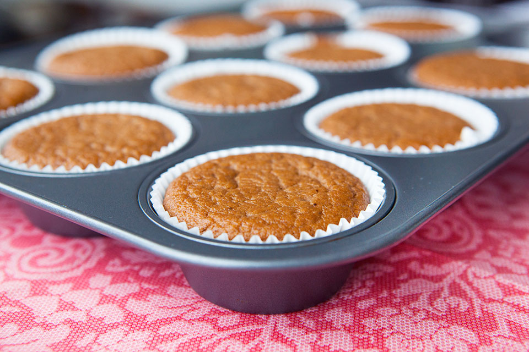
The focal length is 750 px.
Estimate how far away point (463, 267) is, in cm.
22.2
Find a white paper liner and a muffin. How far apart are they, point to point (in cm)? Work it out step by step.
White paper liner: at (317, 153), depth ~ 24.0 cm
Muffin: at (268, 193), depth ~ 21.9 cm
Gap across the image ~ 2.0 cm
Depth gap = 24.0 - 21.9 = 2.1 cm
Total distance = sqrt(gap across the image**2 + depth gap**2) = sqrt(2.0**2 + 2.1**2) = 2.9 cm
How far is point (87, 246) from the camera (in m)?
0.238
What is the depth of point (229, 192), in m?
0.219
